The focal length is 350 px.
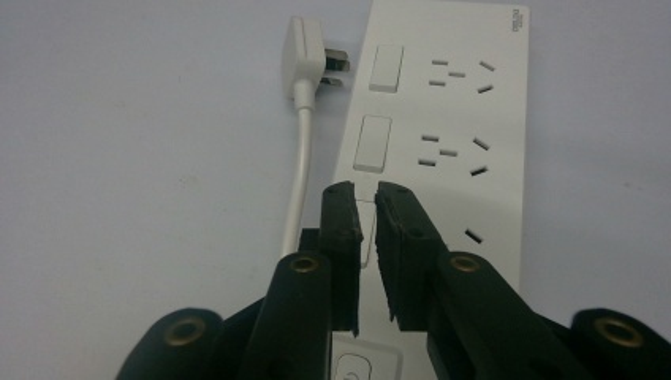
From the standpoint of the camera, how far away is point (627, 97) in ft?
0.605

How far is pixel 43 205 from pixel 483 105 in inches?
10.14

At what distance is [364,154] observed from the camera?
0.539ft

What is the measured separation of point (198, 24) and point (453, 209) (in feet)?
0.697

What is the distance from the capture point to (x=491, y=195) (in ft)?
0.497

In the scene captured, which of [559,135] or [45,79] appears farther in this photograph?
[45,79]

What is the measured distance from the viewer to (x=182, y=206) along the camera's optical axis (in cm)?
19.6

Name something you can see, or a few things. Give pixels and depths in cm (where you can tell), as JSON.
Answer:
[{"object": "white cable", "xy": [299, 174]}, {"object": "white power strip", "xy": [459, 119], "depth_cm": 16.5}]

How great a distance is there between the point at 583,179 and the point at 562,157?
0.048 feet

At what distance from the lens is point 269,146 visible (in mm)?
201

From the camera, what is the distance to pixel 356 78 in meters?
0.180

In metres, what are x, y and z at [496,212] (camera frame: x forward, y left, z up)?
(0.149, -0.070, -0.010)

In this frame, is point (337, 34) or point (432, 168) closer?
point (432, 168)

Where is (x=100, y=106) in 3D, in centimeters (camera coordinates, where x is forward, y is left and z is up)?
(22.7, 15.6, 5.5)

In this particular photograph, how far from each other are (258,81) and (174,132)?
0.200ft

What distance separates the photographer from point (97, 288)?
0.186 m

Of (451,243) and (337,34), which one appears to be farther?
(337,34)

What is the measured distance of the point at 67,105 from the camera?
0.231 metres
